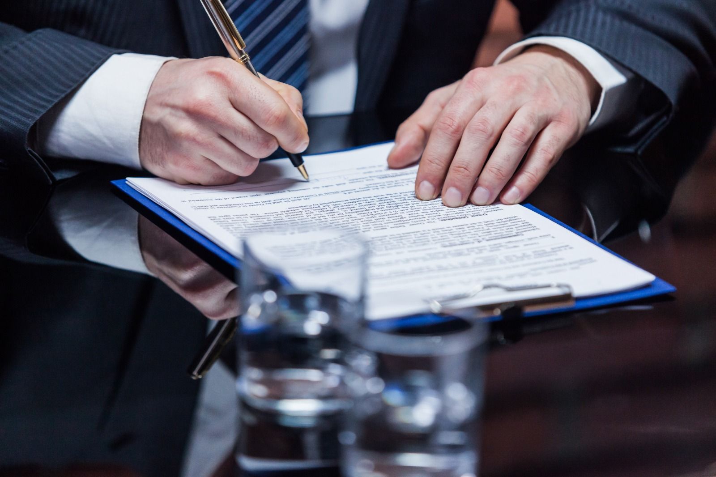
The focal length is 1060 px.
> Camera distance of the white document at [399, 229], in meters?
0.647
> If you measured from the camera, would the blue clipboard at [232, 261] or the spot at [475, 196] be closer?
blue clipboard at [232, 261]
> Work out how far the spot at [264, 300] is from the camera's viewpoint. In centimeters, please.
49.7
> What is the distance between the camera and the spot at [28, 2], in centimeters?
90.5
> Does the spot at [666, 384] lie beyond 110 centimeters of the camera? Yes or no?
no
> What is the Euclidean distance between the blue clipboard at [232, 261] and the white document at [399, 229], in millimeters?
109
